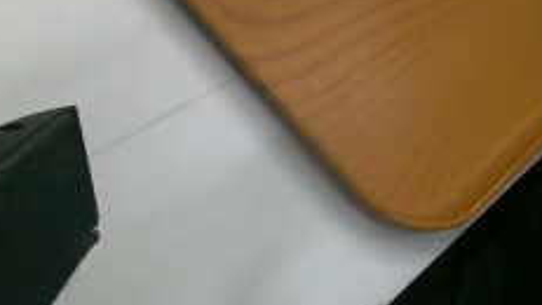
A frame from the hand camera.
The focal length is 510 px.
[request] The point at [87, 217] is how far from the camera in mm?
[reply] Approximately 90 mm.
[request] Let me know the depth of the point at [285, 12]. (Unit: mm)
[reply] Approximately 229 mm.
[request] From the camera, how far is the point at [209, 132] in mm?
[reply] Approximately 199 mm.
